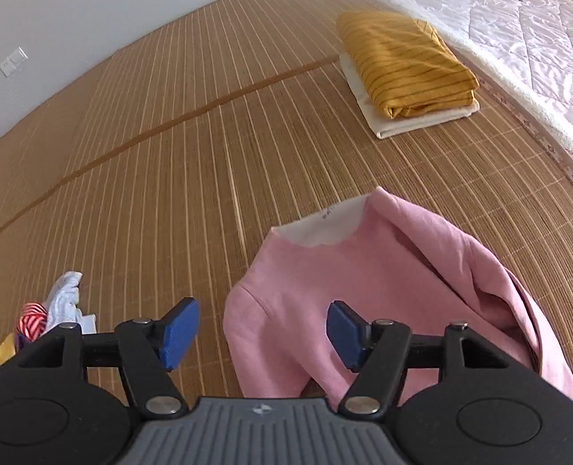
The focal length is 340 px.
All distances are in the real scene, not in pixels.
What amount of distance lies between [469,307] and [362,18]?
44.8 cm

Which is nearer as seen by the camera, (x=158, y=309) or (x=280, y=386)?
(x=280, y=386)

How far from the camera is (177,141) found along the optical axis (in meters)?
0.584

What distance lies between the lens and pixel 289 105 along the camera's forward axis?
1.781 ft

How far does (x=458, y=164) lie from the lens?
15.26 inches

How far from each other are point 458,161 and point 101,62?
1.336m

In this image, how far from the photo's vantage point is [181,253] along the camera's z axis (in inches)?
17.17

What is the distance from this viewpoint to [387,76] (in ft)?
1.315

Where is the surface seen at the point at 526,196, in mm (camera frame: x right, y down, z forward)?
(289, -44, 329)

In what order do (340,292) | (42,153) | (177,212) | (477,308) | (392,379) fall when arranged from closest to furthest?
(392,379), (477,308), (340,292), (177,212), (42,153)

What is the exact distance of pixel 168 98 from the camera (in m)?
0.689

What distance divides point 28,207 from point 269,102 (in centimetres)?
64.5

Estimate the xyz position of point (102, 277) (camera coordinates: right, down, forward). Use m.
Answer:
(-0.281, 0.068, 0.459)

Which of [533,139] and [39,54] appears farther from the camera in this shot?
[39,54]

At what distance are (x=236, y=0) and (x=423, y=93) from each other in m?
0.971

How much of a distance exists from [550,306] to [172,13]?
1.398 metres

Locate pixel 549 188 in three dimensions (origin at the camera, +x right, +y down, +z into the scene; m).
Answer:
(0.329, -0.056, 0.323)

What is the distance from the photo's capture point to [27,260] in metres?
0.556

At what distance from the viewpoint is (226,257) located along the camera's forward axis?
41.2 cm

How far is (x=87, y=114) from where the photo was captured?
824 millimetres

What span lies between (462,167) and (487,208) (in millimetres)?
71

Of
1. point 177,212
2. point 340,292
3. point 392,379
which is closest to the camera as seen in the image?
point 392,379

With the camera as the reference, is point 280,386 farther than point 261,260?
No
